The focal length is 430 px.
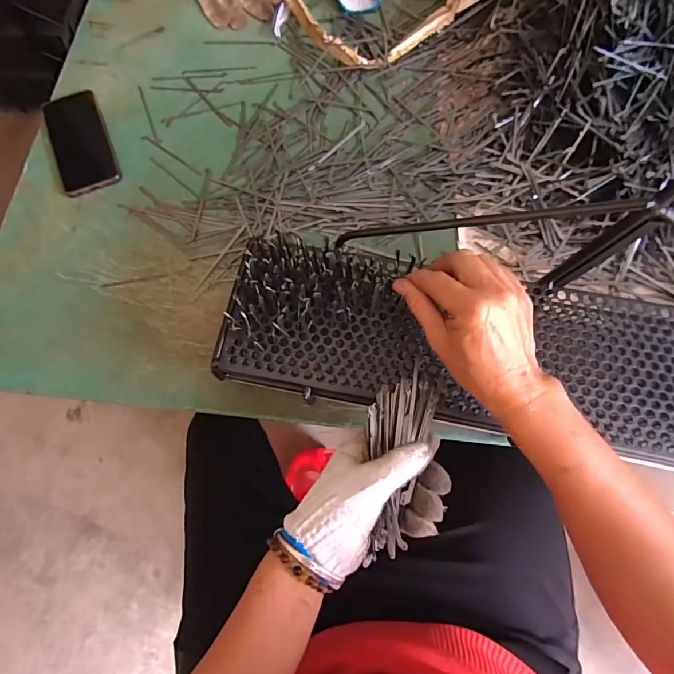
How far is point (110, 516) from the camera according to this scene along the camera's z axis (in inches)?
40.04

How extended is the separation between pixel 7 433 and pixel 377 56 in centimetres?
114.8

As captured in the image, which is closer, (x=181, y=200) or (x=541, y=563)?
(x=541, y=563)

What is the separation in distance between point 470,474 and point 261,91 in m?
0.600

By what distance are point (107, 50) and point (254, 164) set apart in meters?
0.324

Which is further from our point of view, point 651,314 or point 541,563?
point 541,563

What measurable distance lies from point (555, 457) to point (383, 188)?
0.379 metres

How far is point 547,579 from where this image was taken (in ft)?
1.535

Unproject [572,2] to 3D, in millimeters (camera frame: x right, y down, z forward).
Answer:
(303, -431, 536)

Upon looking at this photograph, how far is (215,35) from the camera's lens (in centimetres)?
62.2

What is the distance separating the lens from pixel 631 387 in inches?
15.58

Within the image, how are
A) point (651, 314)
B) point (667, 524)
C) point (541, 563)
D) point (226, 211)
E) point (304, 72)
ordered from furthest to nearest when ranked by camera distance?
point (304, 72) → point (226, 211) → point (541, 563) → point (651, 314) → point (667, 524)

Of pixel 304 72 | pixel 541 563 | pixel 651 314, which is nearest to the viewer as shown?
pixel 651 314

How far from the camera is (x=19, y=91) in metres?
1.304

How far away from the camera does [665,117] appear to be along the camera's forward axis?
0.491m

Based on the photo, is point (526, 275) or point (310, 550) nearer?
point (310, 550)

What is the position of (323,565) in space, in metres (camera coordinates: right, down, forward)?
(-0.010, 0.163, 0.317)

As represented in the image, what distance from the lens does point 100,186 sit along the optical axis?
54.9 cm

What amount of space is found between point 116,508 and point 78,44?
956 millimetres

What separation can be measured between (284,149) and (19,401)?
93.6 cm

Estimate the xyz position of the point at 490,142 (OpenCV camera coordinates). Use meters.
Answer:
(0.200, -0.256, 0.553)

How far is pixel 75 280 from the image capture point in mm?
516

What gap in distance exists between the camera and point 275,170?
55.1 cm
